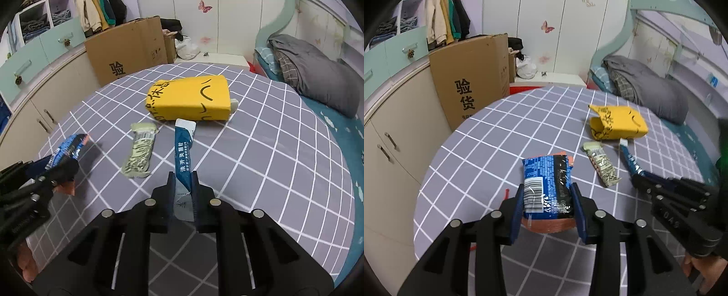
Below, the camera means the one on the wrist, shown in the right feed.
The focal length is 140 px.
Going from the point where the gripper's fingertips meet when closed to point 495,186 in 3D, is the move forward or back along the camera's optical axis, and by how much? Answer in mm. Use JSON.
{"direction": "forward", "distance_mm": 23}

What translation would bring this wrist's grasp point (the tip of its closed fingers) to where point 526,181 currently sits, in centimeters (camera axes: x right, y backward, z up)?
(-1.7, 1.2, 0.9)

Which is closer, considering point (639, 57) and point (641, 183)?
point (641, 183)

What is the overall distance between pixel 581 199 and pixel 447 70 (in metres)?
0.903

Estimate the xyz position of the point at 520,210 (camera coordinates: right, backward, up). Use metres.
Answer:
(-0.019, -0.095, -0.043)

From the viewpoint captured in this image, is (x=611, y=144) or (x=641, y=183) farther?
(x=611, y=144)

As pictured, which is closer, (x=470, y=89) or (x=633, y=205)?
(x=633, y=205)

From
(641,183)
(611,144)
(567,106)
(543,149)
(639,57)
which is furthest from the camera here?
(639,57)

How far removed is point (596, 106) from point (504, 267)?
0.818 feet

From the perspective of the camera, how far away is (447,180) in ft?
0.486

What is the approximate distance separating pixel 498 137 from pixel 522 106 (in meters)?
0.094

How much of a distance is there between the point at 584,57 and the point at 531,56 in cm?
54.2

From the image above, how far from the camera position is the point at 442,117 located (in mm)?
777

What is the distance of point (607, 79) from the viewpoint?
1084mm

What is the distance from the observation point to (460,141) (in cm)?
19.2

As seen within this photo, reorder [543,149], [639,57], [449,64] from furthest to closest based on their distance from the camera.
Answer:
1. [639,57]
2. [449,64]
3. [543,149]

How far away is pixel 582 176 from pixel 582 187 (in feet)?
0.054

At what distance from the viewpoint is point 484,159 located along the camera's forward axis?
0.177 m

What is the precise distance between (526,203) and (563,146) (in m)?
0.116

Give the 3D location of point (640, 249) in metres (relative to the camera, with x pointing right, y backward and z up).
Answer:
(0.045, -0.043, -0.047)

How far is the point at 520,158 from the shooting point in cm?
18.3

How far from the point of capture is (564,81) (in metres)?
1.148

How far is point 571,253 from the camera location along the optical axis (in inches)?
4.43

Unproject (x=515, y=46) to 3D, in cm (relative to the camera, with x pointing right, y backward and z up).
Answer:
(-27.1, -92.0, 89.5)

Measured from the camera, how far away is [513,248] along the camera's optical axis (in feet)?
0.364

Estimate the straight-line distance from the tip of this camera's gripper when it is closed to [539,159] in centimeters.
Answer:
2.9

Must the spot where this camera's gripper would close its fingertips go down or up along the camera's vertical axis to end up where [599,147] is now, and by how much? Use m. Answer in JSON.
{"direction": "up", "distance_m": 0.041}
